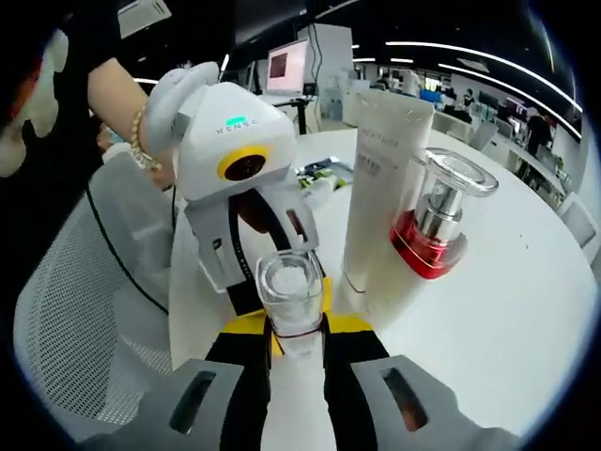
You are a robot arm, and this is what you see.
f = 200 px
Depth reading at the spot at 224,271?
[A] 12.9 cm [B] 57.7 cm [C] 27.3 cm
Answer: A
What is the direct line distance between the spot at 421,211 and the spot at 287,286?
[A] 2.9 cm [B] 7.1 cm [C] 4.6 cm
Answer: B
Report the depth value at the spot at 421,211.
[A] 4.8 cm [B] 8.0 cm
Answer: B
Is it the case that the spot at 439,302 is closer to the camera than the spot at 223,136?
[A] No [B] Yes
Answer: A
